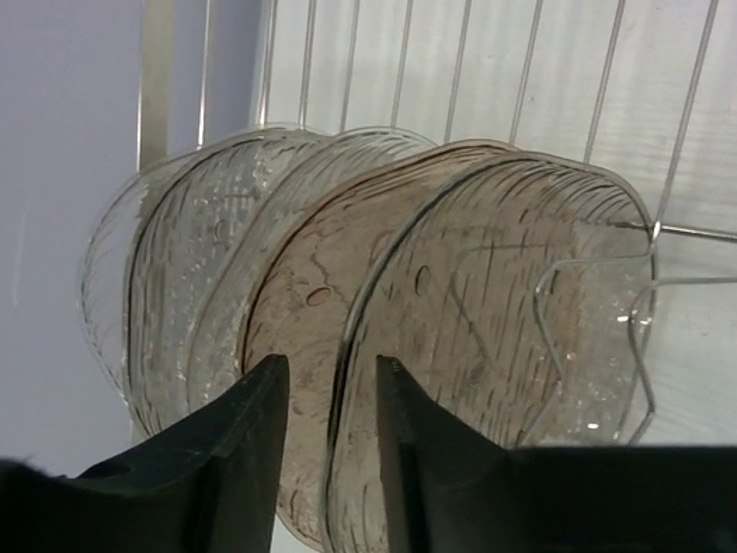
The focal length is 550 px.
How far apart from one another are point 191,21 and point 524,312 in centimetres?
27.2

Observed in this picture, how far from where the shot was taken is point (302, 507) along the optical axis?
0.166m

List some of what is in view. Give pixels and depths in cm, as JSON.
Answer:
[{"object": "purple side wall", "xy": [11, 215], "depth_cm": 28.9}]

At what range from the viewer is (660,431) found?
0.726 feet

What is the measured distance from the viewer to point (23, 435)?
323mm

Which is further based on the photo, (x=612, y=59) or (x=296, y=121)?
(x=296, y=121)

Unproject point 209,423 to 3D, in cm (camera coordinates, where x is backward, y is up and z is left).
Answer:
(-9.3, -2.5, 2.7)

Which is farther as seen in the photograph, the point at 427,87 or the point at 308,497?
the point at 427,87

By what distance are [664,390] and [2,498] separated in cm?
23.7

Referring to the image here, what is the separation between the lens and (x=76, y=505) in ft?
0.131

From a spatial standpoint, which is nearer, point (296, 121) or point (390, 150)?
point (390, 150)

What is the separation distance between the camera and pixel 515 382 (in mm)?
214

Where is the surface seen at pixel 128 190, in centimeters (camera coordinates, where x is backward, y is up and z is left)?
(-21.0, 3.3, 9.3)

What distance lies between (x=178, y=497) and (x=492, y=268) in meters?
0.156

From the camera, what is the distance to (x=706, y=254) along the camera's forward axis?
20.8 cm

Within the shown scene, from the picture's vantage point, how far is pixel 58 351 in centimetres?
32.8

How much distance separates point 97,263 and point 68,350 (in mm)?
159

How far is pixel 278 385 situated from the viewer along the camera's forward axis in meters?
0.124
